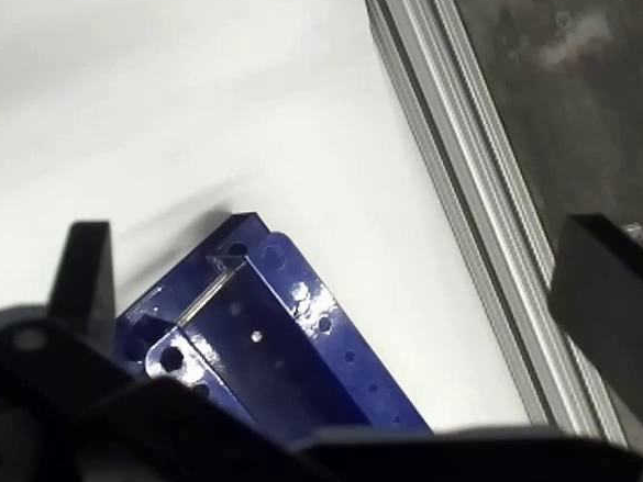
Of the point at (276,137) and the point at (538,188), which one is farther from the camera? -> the point at (538,188)
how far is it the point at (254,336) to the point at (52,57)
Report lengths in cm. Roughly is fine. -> 20 centimeters
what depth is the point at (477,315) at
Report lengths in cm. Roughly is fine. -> 55 centimeters
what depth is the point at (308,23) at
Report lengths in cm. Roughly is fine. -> 51 centimeters
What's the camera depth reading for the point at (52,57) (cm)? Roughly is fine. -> 43 centimeters
